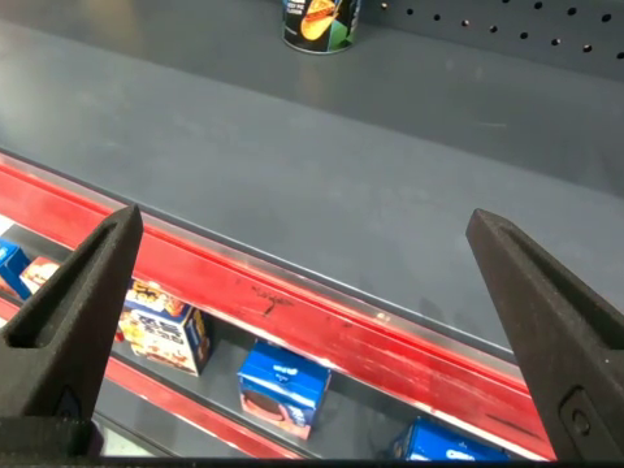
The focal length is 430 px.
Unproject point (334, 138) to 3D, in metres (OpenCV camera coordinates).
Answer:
(0.017, -0.073, 0.327)

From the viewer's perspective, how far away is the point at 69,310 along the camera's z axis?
0.080 m

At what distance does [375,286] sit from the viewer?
25.3 centimetres

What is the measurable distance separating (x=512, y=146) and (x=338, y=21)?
0.598 feet

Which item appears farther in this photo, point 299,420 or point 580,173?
point 299,420

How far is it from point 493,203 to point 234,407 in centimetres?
40.2

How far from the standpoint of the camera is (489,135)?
1.148 ft

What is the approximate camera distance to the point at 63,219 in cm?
28.3

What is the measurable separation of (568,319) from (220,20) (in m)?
0.428

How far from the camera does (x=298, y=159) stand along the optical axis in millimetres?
309

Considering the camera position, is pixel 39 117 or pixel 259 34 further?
pixel 259 34

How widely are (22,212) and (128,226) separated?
0.248m

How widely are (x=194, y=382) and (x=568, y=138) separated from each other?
1.622ft

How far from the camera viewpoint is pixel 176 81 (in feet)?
1.148

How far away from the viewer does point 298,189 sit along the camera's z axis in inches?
11.48

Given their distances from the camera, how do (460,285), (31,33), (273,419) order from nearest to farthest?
(460,285) → (31,33) → (273,419)

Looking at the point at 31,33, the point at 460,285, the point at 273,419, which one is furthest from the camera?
the point at 273,419

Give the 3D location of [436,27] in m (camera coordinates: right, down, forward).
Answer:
(0.115, -0.193, 0.406)

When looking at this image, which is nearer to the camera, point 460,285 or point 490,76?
point 460,285

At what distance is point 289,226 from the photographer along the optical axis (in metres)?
0.271

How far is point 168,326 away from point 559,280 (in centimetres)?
44.8

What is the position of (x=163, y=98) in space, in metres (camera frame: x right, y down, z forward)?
(-0.120, -0.110, 0.335)

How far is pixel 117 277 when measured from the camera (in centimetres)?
9.9
